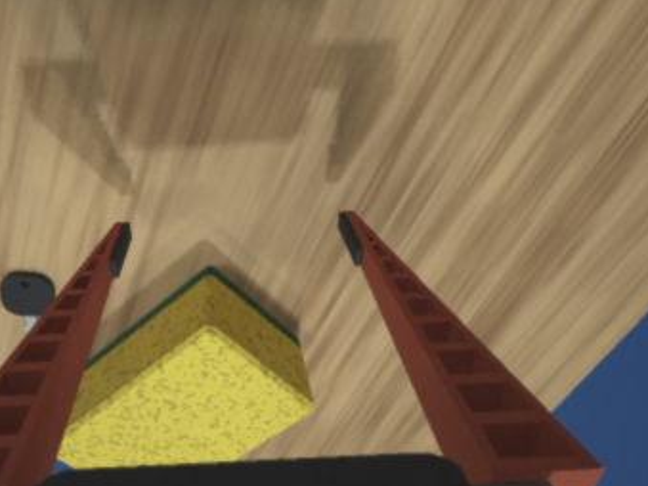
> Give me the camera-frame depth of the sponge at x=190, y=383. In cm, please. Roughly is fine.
The depth is 18 centimetres.
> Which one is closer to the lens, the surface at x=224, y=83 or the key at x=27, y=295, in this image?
Going with the surface at x=224, y=83.
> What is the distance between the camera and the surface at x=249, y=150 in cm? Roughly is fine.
The camera is 17 centimetres from the surface at x=249, y=150.
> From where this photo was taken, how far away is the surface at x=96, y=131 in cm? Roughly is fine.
Roughly 15 centimetres from the viewpoint.
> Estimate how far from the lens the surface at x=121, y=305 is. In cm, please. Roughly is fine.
That's 20 centimetres.
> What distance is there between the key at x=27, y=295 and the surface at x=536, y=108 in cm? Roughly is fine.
Straight line: 24 centimetres.
